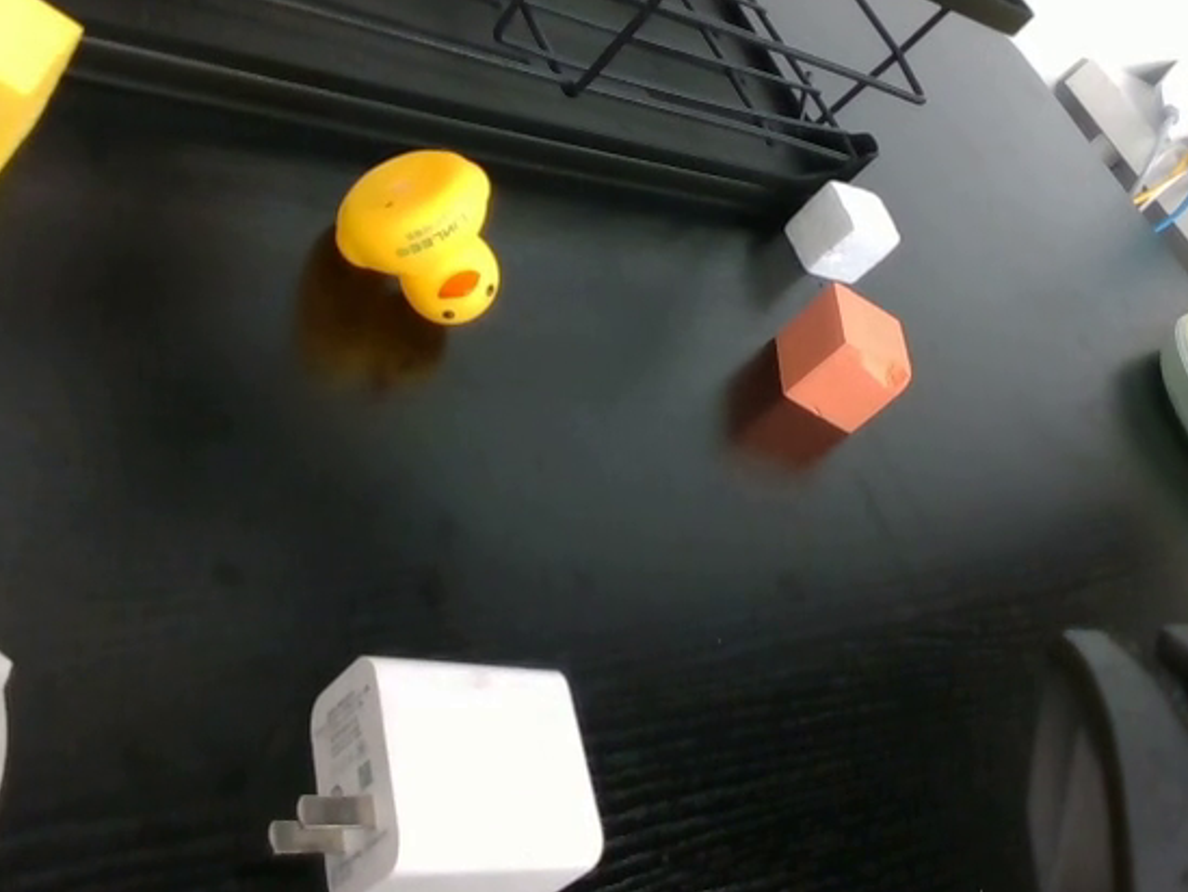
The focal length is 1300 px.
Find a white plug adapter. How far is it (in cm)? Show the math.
Pixel: (451, 780)
Edges: (314, 777), (591, 777)
Size in the image = 591 - 314 = 277 px
Actual size ≈ 5.9 cm
Distance from the camera = focal length * actual size / size in the image = 1300 * 5.9 / 277 = 27.7 cm
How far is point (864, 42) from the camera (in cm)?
84.9
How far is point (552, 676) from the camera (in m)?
0.301
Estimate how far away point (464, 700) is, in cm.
28.1
